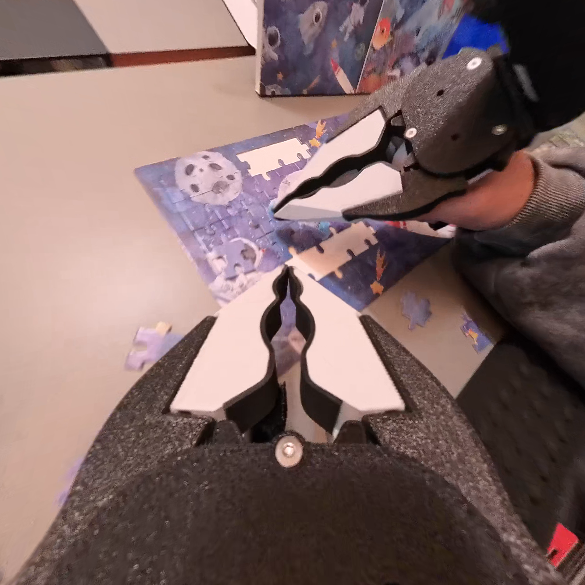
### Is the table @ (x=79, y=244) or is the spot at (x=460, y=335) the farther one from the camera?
the spot at (x=460, y=335)

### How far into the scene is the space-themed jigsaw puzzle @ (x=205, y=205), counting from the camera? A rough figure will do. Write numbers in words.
two hundred twenty-three millimetres

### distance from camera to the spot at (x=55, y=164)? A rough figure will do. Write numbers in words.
one hundred ninety-seven millimetres

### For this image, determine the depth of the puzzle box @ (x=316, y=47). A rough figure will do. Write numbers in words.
two hundred eighty millimetres

